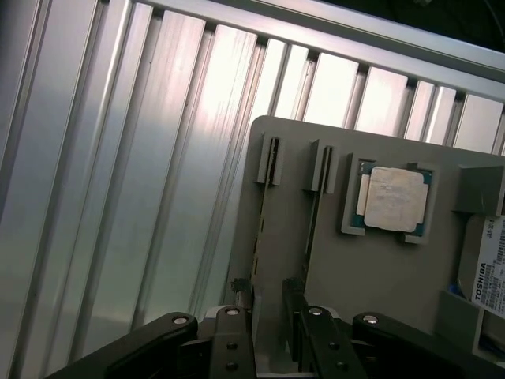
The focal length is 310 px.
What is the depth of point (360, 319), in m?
0.10
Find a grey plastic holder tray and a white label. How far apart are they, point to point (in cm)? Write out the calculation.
Grey plastic holder tray: pixel (293, 232), depth ≈ 22.8 cm
White label: pixel (488, 294), depth ≈ 19.9 cm
Gap in the image plane ≈ 12.7 cm
Depth gap = 22.8 − 19.9 = 2.9 cm
Distance = √(gap in the image plane² + depth gap²) = √(12.7² + 2.9²) = 13.0 cm
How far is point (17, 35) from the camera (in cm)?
22.4
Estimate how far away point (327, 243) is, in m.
0.23
